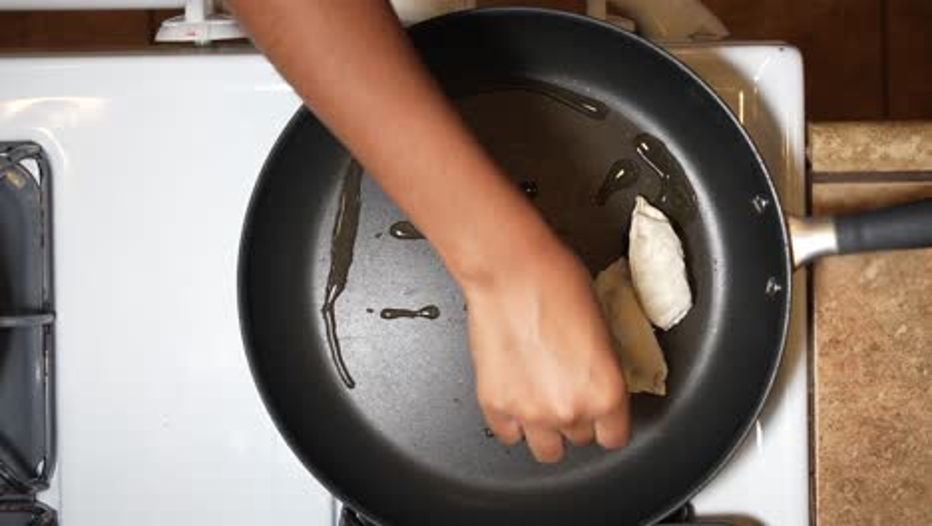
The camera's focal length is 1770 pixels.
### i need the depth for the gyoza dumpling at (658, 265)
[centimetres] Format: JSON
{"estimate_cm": 102.1}

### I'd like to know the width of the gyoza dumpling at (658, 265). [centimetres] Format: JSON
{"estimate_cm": 3.0}

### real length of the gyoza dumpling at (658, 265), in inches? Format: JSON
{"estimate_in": 3.1}

